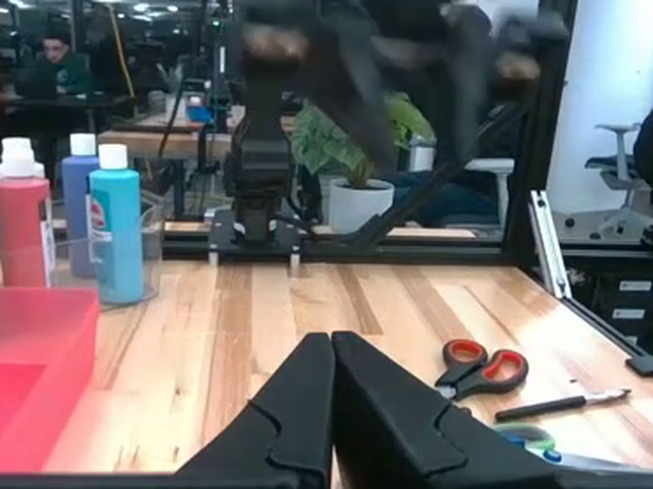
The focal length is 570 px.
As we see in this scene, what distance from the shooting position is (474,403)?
0.467 m

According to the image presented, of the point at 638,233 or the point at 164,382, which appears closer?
the point at 164,382

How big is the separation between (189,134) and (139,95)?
1931 millimetres

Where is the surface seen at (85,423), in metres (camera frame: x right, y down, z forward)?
(-0.179, 0.133, 0.408)

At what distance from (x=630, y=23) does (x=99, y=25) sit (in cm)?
343.5

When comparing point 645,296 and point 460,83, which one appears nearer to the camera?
point 460,83

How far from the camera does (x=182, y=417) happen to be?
0.421m

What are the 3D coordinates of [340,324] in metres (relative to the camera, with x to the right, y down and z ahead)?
(0.013, 0.084, 0.596)

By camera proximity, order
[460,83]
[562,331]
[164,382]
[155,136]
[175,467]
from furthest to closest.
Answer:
[155,136]
[562,331]
[164,382]
[175,467]
[460,83]

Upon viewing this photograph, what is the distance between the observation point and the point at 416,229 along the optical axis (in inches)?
34.60

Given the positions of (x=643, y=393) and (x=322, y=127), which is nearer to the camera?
(x=643, y=393)

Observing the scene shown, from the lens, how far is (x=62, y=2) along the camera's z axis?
3.931m

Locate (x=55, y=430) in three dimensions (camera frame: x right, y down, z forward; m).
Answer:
(-0.186, 0.127, 0.374)

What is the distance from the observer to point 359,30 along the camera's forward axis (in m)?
0.302

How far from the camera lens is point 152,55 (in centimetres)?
404.4

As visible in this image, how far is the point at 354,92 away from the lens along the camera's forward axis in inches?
11.40

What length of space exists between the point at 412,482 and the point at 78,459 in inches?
14.67

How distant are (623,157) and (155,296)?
3686 mm

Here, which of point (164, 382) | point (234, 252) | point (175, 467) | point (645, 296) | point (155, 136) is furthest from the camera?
point (155, 136)

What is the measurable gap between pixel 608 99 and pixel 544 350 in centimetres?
351.6

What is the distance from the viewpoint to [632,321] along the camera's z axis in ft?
2.762

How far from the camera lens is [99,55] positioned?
3.947 metres

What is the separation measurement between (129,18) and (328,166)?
3756 mm
